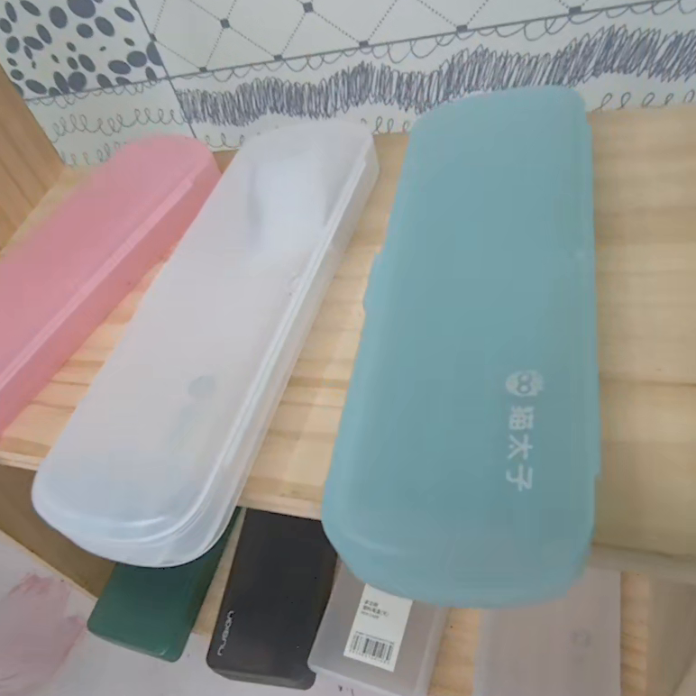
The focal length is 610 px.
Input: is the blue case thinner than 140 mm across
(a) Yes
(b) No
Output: (a)
